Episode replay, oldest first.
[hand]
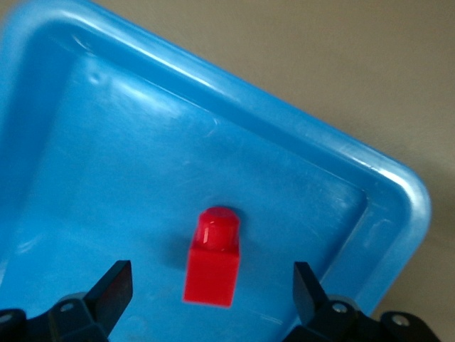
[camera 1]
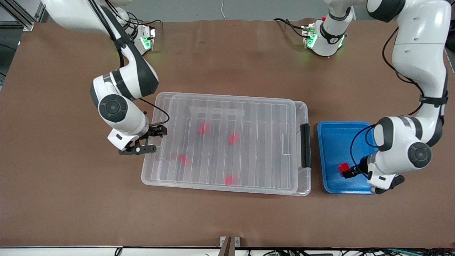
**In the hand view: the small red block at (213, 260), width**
Around 0.031 meters, I'd say.

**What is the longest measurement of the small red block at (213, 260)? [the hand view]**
Probably 0.062 meters.

